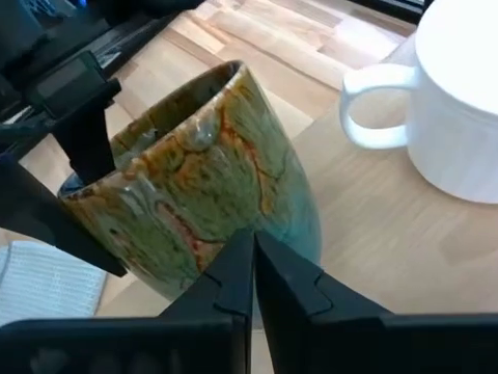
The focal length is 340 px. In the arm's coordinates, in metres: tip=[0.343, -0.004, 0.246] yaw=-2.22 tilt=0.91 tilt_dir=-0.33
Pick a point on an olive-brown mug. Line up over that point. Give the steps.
Olive-brown mug: at (197, 176)
Spot straight below the gripper: (316, 301)
Error right in the image ≈ -0.010 m
Error up in the image ≈ 0.014 m
Image right, in the arm's axes = (cos(yaw), sin(yaw)) = (cos(-2.22), sin(-2.22)) = (-0.605, -0.797)
Image up, in the arm's axes = (-sin(yaw), cos(yaw)) = (0.797, -0.605)
Move = error right × image right + error up × image up = -0.010 × (-0.605, -0.797) + 0.014 × (0.797, -0.605) = (0.017, 0.000) m
Target = tip + move = (0.343, -0.004) + (0.017, 0.000) = (0.360, -0.004) m
Distance to move = √(0.017² + 0.000²) = 0.017 m
Lined up before the move (within 0.02 m)? 0.017 < 0.02, so yes
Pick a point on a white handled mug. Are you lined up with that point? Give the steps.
White handled mug: at (489, 104)
Spot straight below the gripper: (316, 301)
Error right in the image ≈ 0.085 m
Error up in the image ≈ 0.052 m
Image right, in the arm's axes = (cos(yaw), sin(yaw)) = (cos(-2.22), sin(-2.22)) = (-0.605, -0.797)
Image up, in the arm's axes = (-sin(yaw), cos(yaw)) = (0.797, -0.605)
Move = error right × image right + error up × image up = 0.085 × (-0.605, -0.797) + 0.052 × (0.797, -0.605) = (-0.010, -0.099) m
Target = tip + move = (0.343, -0.004) + (-0.010, -0.099) = (0.333, -0.103) m
Distance to move = √((-0.010)² + (-0.099)²) = 0.100 m
Lined up (within 0.02 m)? 0.100 ≥ 0.02, so no
